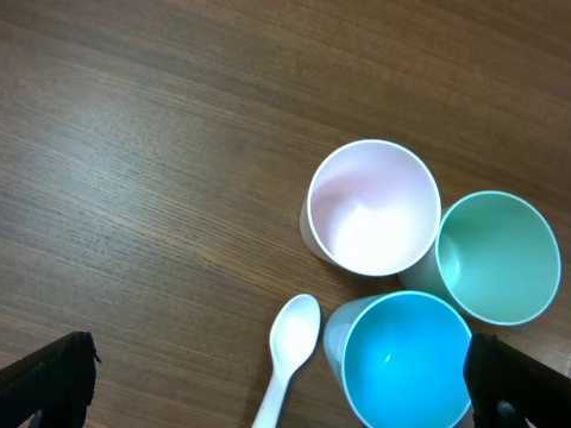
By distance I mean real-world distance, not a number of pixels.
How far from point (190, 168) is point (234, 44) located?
0.354ft

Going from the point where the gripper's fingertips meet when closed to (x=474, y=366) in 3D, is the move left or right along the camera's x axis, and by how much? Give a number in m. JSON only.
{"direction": "right", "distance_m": 0.047}

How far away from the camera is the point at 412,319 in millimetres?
235

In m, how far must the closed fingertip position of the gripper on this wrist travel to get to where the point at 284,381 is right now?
0.187

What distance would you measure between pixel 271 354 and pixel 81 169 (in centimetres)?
19.0

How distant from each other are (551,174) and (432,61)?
13.9 centimetres

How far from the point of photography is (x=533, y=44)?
34.4 cm

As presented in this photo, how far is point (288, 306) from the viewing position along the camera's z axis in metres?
0.272

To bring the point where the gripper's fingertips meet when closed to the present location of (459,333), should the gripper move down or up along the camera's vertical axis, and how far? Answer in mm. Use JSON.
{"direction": "down", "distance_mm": 31}

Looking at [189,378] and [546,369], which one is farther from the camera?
[189,378]

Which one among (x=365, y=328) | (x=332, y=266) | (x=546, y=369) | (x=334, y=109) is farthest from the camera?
(x=334, y=109)

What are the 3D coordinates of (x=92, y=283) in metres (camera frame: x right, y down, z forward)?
(-0.134, 0.048, 0.265)

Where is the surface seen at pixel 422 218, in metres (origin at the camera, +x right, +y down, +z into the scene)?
(0.079, 0.002, 0.221)

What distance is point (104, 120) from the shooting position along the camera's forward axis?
0.933 ft

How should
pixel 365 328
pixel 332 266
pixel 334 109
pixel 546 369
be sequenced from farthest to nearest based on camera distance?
pixel 334 109 > pixel 332 266 > pixel 365 328 > pixel 546 369

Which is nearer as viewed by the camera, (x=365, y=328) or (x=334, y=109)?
(x=365, y=328)

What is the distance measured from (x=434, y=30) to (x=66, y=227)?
336 millimetres

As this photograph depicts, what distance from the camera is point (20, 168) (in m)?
0.271

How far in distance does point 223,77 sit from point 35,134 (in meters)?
0.144

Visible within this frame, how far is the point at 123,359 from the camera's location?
0.259 meters

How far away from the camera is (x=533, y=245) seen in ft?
0.758

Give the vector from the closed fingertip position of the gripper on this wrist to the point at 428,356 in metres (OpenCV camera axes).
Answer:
(0.089, 0.053, 0.139)

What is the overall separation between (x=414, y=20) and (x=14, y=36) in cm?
32.0

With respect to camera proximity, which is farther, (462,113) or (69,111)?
(462,113)

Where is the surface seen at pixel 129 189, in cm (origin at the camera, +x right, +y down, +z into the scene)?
(-11.3, -1.8, 27.9)

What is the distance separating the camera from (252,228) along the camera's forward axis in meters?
0.285

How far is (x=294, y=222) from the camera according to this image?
0.952ft
